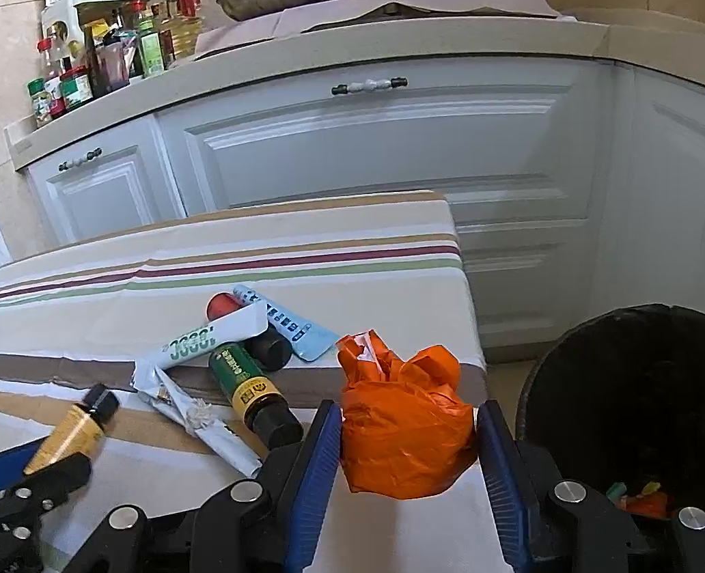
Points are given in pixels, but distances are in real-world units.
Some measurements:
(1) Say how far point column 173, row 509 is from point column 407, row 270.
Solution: Approximately 21.5 centimetres.
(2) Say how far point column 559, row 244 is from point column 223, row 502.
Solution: Approximately 82.6 centimetres.
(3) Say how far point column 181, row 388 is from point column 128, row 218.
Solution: Approximately 69.8 centimetres.
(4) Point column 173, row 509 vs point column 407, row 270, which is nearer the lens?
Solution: Point column 173, row 509 is closer to the camera.
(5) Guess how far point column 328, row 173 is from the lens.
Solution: Approximately 72.7 centimetres.
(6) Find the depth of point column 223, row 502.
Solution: 7.3 centimetres from the camera.
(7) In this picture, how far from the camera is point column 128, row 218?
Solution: It's about 79.0 centimetres away.
